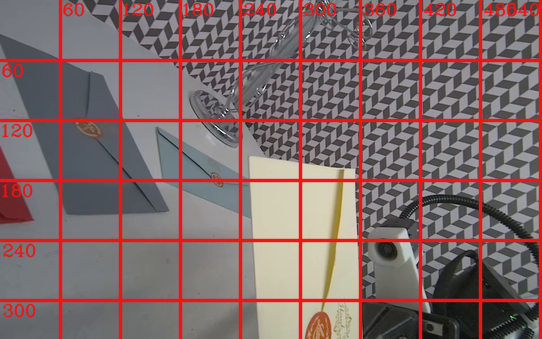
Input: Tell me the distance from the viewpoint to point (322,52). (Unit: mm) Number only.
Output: 829
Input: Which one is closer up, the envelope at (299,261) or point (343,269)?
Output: envelope at (299,261)
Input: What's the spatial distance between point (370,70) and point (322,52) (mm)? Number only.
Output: 154
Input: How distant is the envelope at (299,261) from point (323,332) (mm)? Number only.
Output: 51
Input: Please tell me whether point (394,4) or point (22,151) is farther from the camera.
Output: point (394,4)
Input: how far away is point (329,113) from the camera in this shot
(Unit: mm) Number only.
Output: 798
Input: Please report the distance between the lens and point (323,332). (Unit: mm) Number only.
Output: 166
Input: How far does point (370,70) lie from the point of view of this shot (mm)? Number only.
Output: 763
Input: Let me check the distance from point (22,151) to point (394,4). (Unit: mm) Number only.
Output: 850
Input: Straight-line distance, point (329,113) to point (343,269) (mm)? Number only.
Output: 660
